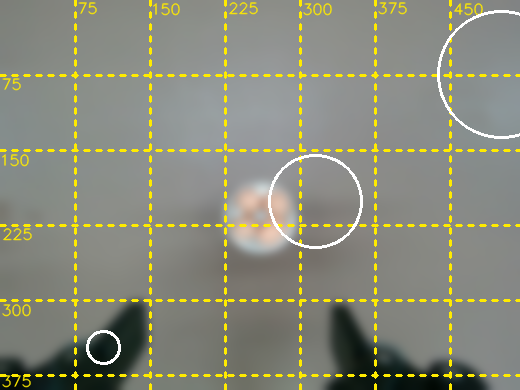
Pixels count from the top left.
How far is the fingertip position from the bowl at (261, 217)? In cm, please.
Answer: The bowl at (261, 217) is located 38 centimeters from the end effector's fingertips.
